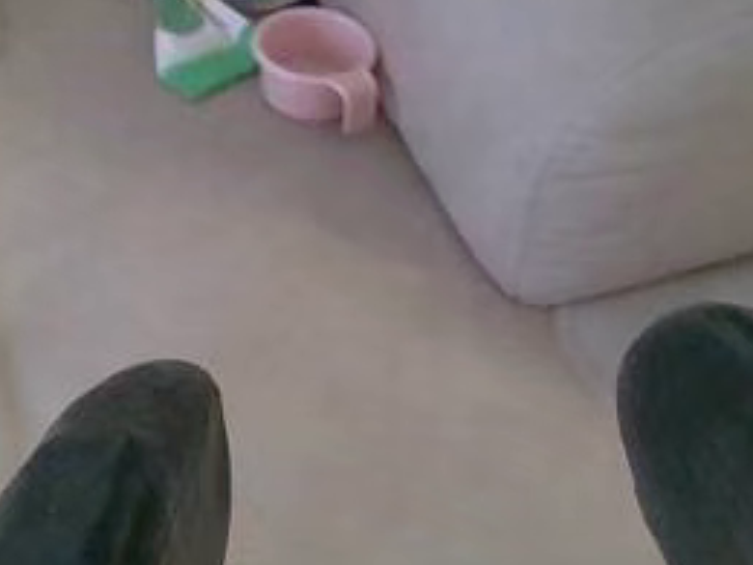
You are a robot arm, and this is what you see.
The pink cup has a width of 68 mm.
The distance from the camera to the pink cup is 750 mm.
